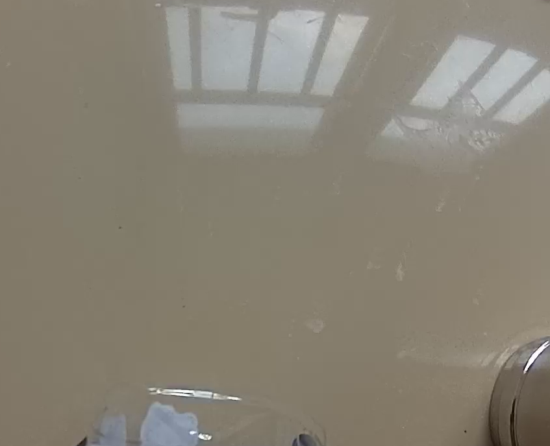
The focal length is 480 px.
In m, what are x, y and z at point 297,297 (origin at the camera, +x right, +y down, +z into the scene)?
(0.009, 0.028, 0.182)

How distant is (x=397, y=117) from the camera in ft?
0.69

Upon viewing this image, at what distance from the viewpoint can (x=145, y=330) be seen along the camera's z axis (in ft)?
0.56

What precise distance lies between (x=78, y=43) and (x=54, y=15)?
25 mm

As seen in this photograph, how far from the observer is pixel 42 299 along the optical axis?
0.550 ft

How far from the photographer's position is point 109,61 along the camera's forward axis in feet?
0.65

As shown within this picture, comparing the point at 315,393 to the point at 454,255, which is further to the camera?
the point at 454,255

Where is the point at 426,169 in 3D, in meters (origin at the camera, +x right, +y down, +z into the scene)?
(0.067, -0.026, 0.207)

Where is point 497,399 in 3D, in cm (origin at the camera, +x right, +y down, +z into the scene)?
(9.6, 6.8, 17.9)

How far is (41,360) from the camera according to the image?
6.35 inches

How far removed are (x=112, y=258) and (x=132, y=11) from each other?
0.12 m

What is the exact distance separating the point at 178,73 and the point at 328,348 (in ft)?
0.43

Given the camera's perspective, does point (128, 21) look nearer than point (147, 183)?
No

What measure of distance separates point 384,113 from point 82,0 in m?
0.15

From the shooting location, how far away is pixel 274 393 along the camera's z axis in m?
0.17

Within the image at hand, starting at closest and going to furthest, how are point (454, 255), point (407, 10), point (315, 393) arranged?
point (315, 393), point (454, 255), point (407, 10)

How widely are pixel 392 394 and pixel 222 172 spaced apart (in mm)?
110

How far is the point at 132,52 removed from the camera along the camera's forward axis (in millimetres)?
202

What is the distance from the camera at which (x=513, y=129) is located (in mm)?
223

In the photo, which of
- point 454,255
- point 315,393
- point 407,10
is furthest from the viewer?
point 407,10

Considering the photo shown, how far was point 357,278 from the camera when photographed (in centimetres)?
18.8

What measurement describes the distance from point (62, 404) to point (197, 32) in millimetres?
170

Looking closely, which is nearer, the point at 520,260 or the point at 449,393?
the point at 449,393
